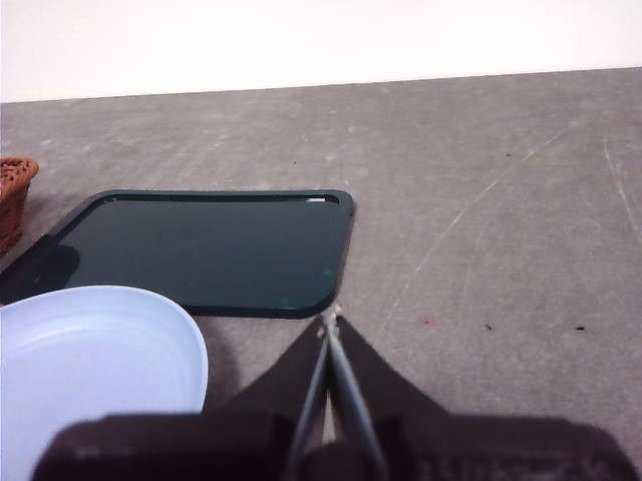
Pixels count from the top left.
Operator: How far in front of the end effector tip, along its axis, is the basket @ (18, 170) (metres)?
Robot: around 0.279 m
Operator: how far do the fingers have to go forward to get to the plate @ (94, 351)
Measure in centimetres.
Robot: around 14.6 cm
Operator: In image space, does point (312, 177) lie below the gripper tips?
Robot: no
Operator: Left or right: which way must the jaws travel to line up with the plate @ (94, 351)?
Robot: left
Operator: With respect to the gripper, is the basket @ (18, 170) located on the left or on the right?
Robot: left
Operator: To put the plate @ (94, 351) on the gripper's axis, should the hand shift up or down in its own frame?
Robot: down
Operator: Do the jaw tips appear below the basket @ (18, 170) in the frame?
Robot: yes
